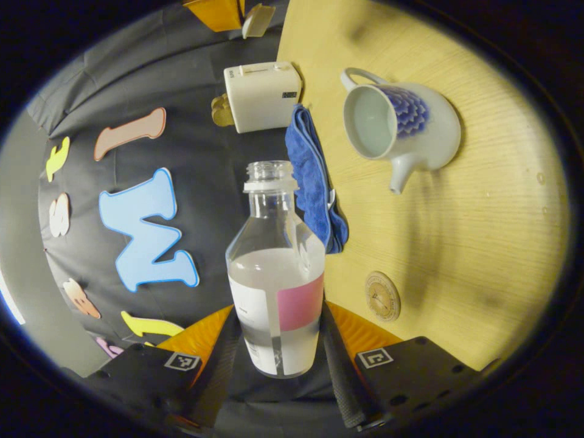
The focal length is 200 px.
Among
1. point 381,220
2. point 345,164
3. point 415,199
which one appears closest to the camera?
point 415,199

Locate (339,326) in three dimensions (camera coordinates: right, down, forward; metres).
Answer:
(0.031, 0.074, 0.101)

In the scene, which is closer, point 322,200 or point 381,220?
point 381,220

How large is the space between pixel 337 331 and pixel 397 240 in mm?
186

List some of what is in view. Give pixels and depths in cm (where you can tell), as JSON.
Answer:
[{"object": "folded blue cloth", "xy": [314, 176], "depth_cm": 40.2}, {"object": "white teapot", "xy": [401, 131]}, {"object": "white toaster", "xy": [261, 95], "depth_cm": 35.6}, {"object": "wooden table", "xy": [480, 243]}, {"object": "coaster", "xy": [382, 296], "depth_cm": 27.9}]

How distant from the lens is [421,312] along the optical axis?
185 mm

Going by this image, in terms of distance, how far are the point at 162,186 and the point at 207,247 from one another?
0.246 meters

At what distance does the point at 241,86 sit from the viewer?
1.041 ft

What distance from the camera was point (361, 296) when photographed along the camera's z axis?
357 mm

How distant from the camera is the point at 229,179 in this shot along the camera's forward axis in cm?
50.8

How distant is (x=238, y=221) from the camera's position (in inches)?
20.12

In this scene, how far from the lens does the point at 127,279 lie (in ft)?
1.461

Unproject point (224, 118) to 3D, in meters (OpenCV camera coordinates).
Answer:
(-0.181, -0.323, 0.454)

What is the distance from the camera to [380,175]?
0.795 ft

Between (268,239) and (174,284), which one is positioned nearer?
(268,239)

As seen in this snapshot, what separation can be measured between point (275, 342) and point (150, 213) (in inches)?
21.74

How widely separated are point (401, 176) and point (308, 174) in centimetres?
30.9

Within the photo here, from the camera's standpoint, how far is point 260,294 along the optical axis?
93 mm
